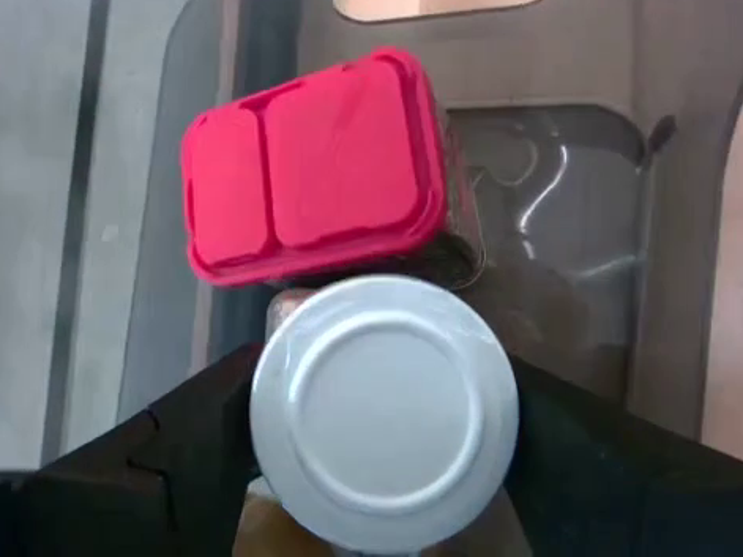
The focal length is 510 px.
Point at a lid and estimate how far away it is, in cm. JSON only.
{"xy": [385, 414], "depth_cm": 8.5}
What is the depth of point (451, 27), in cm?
19.1
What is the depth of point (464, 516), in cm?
8.4
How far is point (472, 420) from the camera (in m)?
0.083
